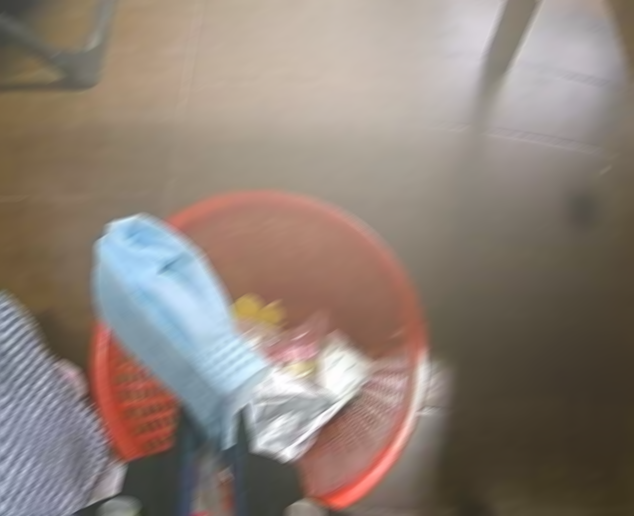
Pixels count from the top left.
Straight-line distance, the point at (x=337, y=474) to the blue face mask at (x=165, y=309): 22.1 cm.
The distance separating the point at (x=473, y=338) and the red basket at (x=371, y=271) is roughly 20.9 cm.
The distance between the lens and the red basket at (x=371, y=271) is 29.9 cm.
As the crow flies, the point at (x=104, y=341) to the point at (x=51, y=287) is 26.9 cm.
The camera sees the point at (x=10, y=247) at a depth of 49.9 cm.
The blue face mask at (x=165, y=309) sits 10.8 cm from the camera.
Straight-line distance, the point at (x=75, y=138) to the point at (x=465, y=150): 46.6 cm.
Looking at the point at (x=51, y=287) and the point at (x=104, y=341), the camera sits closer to the point at (x=104, y=341).
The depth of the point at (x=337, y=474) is 28.2 cm.
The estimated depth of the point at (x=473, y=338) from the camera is 45.2 cm.
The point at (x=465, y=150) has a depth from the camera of 49.6 cm.
